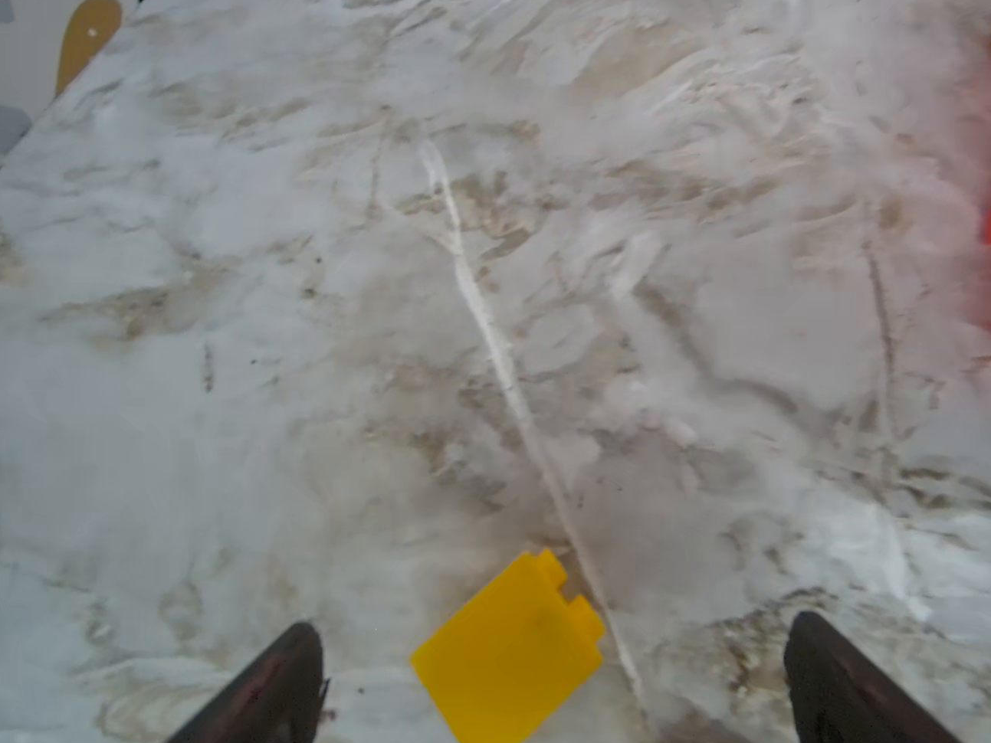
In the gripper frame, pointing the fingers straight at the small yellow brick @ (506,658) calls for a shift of 10 mm left and 33 mm down.
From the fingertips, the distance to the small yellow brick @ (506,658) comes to 42 mm.
